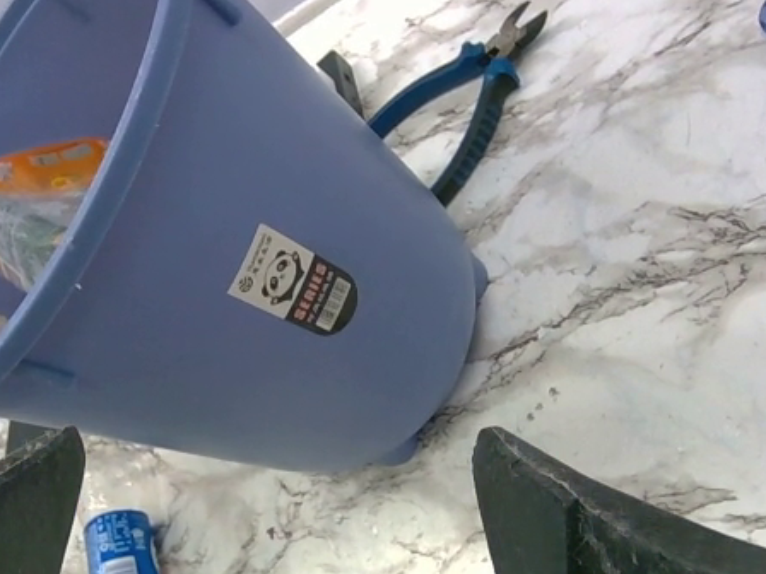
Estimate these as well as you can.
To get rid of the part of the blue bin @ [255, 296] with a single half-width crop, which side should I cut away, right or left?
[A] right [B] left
B
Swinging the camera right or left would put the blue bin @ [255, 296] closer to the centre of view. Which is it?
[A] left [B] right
A
